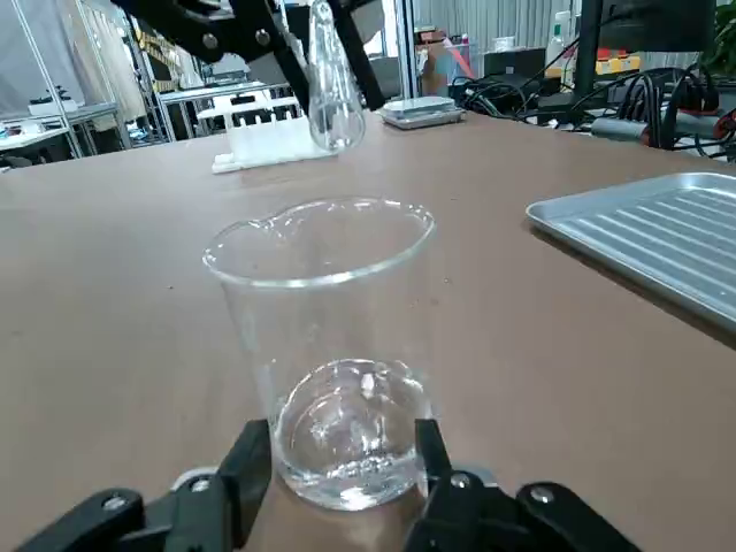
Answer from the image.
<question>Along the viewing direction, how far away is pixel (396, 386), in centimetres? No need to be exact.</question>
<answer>17</answer>
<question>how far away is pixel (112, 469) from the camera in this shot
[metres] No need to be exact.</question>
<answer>0.20</answer>
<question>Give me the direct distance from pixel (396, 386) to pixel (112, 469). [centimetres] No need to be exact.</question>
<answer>14</answer>
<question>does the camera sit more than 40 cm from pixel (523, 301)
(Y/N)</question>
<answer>N.</answer>
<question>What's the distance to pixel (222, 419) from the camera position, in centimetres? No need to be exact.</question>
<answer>22</answer>
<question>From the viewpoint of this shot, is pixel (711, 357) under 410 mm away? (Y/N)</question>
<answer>Y.</answer>
